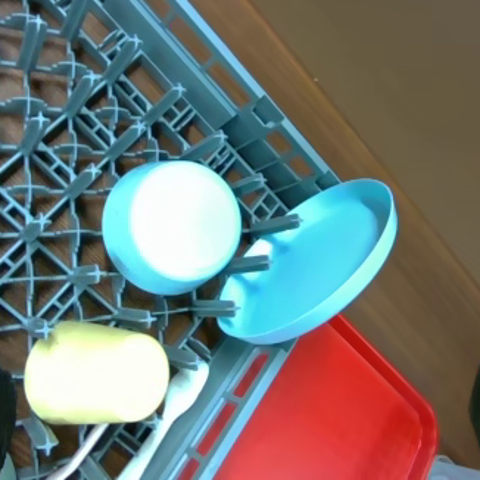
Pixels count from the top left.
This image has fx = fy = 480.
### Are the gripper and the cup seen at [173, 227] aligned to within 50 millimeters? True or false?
false

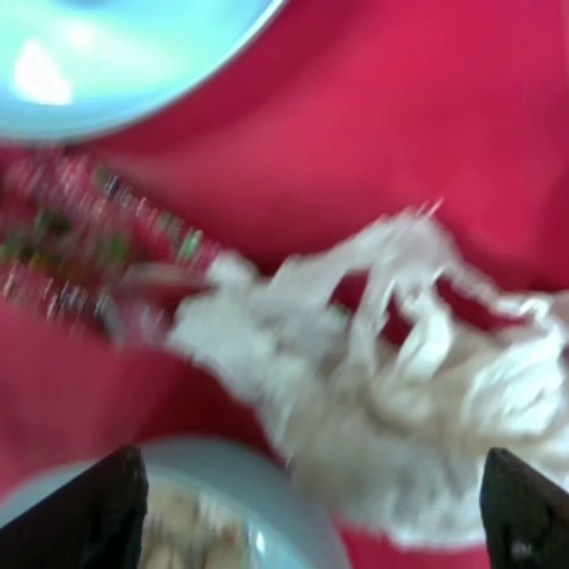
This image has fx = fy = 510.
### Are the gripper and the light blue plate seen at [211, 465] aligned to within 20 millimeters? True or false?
false

